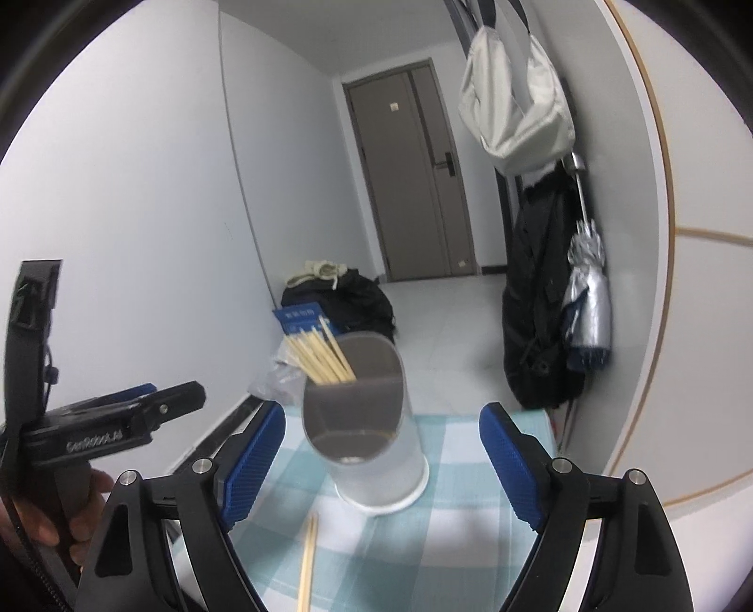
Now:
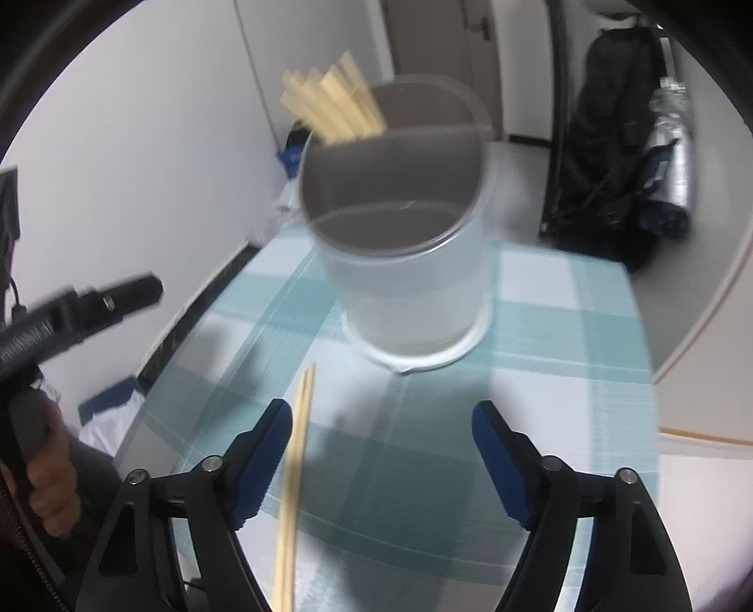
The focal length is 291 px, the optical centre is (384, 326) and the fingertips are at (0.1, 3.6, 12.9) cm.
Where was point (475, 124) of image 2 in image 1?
[401, 375]
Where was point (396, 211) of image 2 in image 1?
[358, 436]
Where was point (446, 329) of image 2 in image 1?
[398, 491]
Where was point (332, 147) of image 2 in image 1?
[320, 388]
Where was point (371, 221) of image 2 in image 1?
[345, 442]
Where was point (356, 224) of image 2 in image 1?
[337, 444]
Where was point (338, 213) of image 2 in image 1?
[327, 435]
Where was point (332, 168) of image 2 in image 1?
[321, 402]
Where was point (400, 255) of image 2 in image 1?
[360, 464]
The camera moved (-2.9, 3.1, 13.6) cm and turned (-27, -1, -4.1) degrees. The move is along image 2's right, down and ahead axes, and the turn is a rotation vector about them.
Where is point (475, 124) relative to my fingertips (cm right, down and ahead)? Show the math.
In image 1: (401, 375)
Lens distortion: too large to triangulate
Depth: about 12.7 cm
Right of the camera: about 5.0 cm
Down from the camera: about -11.2 cm
Offset = (right, down, depth) - fingertips = (5.0, -11.2, 12.7) - (0.1, 3.6, 12.9) = (4.9, -14.8, -0.2) cm
Between the fingers? no
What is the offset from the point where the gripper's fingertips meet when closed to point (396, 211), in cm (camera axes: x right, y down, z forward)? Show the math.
In image 1: (358, 436)
Lens distortion: too large to triangulate
Depth: about 14.0 cm
Right of the camera: about 0.6 cm
Down from the camera: about -5.9 cm
Offset = (right, down, depth) - fingertips = (0.6, -5.9, 14.0) - (0.1, 3.6, 12.9) = (0.5, -9.5, 1.1) cm
Between the fingers? no
